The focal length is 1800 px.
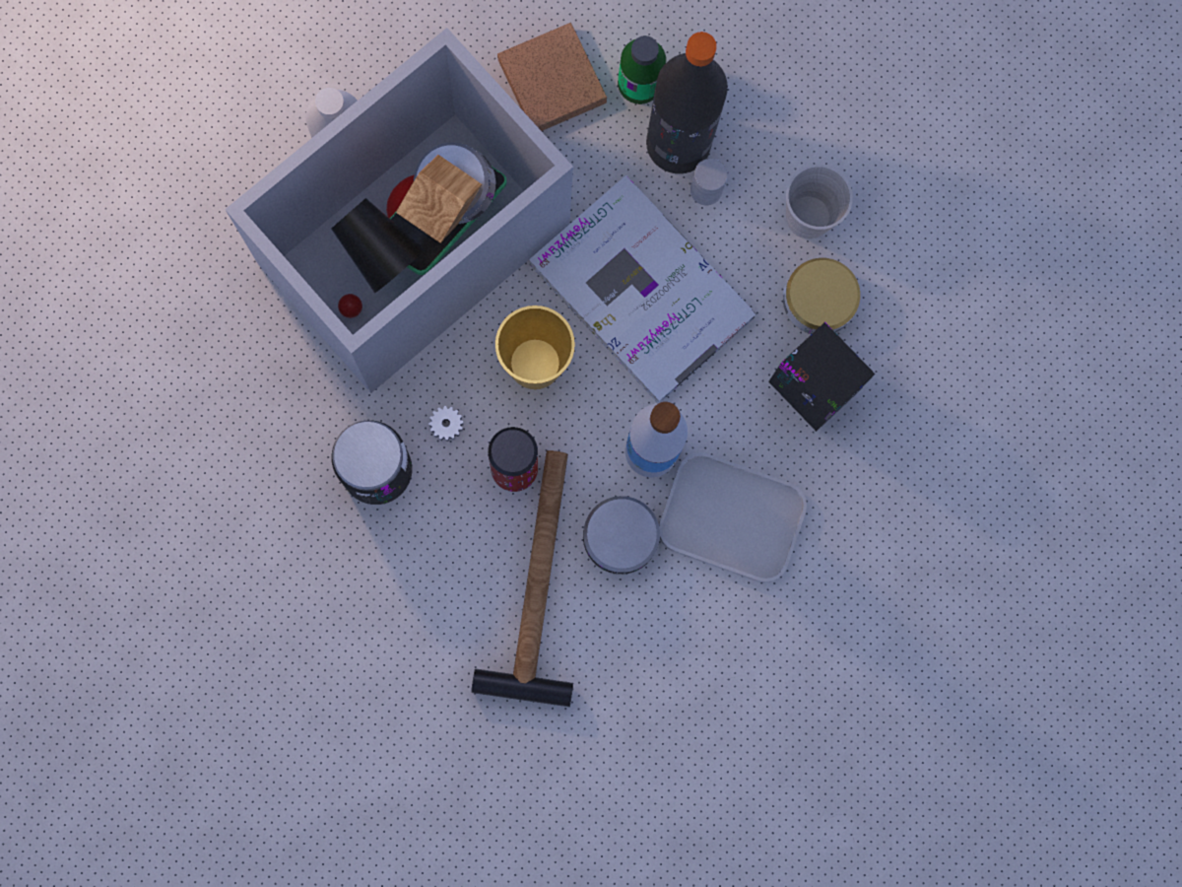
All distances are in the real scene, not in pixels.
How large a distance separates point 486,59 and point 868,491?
671 millimetres

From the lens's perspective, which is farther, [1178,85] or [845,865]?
[1178,85]

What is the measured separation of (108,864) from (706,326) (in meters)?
0.89

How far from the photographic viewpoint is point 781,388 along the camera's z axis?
2032 mm

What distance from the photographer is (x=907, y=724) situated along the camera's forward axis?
6.569 feet

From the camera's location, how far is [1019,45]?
83.91 inches

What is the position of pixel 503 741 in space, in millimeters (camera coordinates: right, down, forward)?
(-96, 329, 1987)

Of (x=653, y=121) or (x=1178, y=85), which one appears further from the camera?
(x=1178, y=85)

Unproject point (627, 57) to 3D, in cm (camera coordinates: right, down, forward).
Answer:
(4.1, -43.3, 202.3)

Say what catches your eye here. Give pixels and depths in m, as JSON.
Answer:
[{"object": "cup", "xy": [375, 244], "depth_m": 1.885}, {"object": "tray", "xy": [732, 517], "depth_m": 2.030}]

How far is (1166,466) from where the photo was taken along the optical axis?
2.06 m

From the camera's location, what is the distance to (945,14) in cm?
213.5

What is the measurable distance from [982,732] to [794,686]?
0.21m

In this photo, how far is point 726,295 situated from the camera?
2052mm

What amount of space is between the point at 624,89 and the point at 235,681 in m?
0.80

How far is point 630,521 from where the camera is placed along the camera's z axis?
199.4 cm

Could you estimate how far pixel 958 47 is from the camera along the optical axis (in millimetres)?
2129
